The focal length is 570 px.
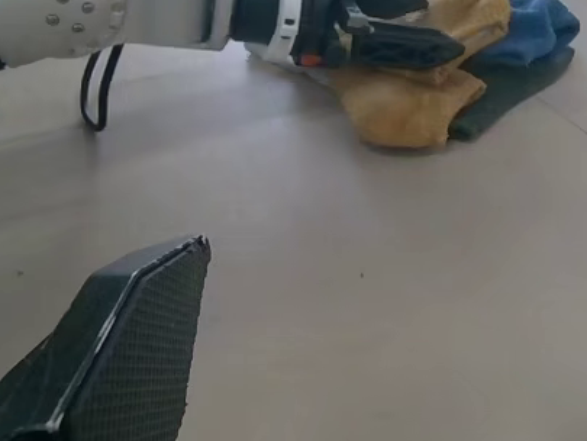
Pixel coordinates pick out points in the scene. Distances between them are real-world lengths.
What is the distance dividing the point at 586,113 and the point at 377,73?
14.0 centimetres

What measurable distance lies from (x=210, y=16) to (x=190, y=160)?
87mm

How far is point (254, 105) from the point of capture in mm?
404

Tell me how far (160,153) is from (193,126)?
33 millimetres

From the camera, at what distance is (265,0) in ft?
1.066

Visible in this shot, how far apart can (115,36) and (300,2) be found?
0.104 m

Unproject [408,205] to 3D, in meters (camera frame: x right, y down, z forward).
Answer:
(0.062, -0.008, 0.304)

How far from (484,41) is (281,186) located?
0.559ft

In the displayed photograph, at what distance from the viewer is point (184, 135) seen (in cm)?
38.2

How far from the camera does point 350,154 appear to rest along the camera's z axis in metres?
0.346

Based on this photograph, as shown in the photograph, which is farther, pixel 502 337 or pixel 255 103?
pixel 255 103

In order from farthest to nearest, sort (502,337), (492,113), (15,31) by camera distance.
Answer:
(492,113)
(15,31)
(502,337)

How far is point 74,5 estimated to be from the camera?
283mm

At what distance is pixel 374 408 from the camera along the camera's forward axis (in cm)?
21.7

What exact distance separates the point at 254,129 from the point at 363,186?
3.76 inches

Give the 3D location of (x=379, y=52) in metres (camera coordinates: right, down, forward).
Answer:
(0.053, -0.104, 0.345)

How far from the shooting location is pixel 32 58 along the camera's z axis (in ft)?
0.978

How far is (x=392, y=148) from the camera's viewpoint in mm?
344

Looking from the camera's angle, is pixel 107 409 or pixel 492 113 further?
pixel 492 113

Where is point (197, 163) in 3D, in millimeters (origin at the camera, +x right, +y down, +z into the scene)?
(-58, -35, 356)

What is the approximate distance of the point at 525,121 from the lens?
1.157 feet

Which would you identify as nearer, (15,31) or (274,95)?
(15,31)

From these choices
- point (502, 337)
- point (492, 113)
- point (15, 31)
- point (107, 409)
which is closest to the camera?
point (107, 409)
